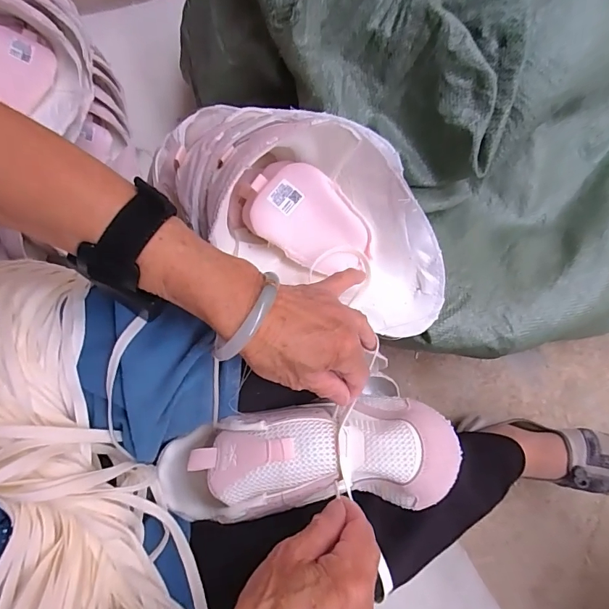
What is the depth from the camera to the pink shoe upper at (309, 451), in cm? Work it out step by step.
Edge pixels: (156, 466), (461, 447)
True size across the view ≈ 25.0 cm
Size in the image = √((461 - 156)² + (466 - 447)²) = 306 px
Focal length ≈ 420 px
Depth = focal length · true size / size in the image = 420 · 25.0 / 306 = 34.3 cm
